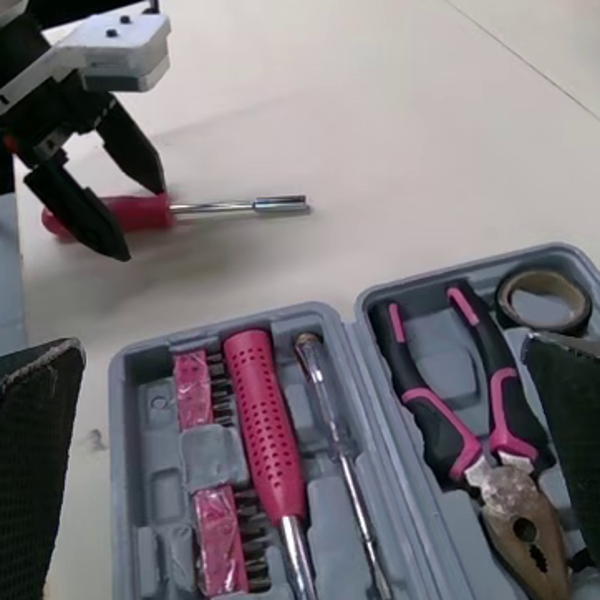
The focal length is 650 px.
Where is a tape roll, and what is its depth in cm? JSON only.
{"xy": [527, 280], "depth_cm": 32.9}
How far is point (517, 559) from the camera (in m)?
0.24
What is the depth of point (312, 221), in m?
0.41
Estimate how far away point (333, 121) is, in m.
0.47
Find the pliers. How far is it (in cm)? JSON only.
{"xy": [519, 516], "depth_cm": 24.8}
